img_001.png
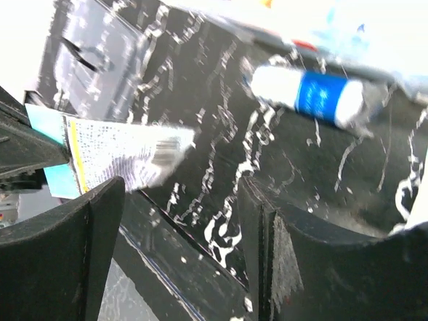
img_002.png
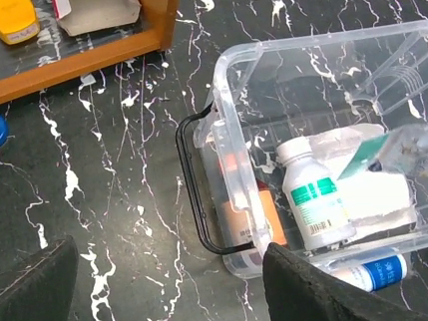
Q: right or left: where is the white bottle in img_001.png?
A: right
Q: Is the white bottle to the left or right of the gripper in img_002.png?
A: right
